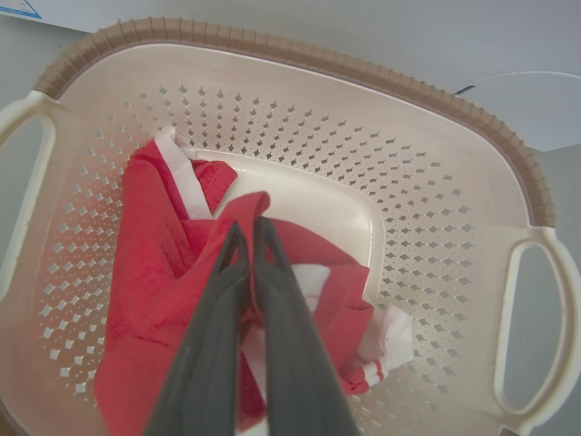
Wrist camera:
I'm trying to tell which is farther from the camera, the surface at [77, 288] or the surface at [458, 263]. surface at [458, 263]
If you measured straight from the surface at [74, 85] to the basket located at [297, 55] with a ruler, what would you get? Use inches. Digits only. 4.8
Can you tell how far the surface at [474, 365] is from the camera? Use inches. Digits only. 8.4
Find the depth of the basket located at [297, 55]. Use inches. Digits only. 6.6
how far away is the surface at [143, 180] from the camera in this shot
Use inches. Digits only. 8.2
